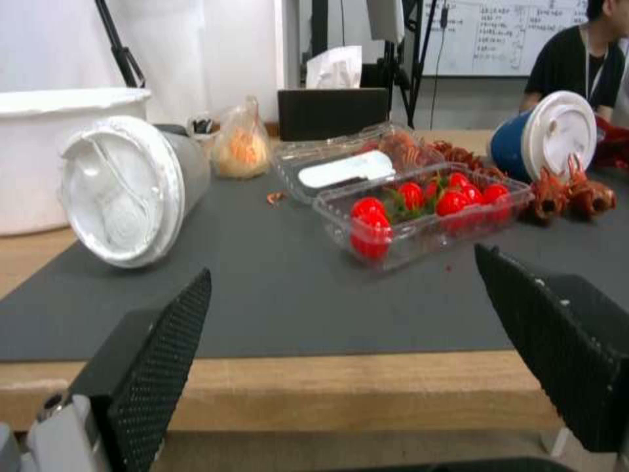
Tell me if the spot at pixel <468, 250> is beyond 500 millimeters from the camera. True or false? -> false
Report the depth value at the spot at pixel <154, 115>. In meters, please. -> Around 0.778 meters.
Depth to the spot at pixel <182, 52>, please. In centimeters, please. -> Around 73.6 centimeters.
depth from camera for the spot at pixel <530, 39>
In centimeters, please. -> Looks like 234.9 centimeters.
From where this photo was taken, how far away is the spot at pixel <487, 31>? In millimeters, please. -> It's about 2326 millimeters away.
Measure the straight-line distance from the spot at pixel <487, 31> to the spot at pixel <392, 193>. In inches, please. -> Approximately 102.0 inches.
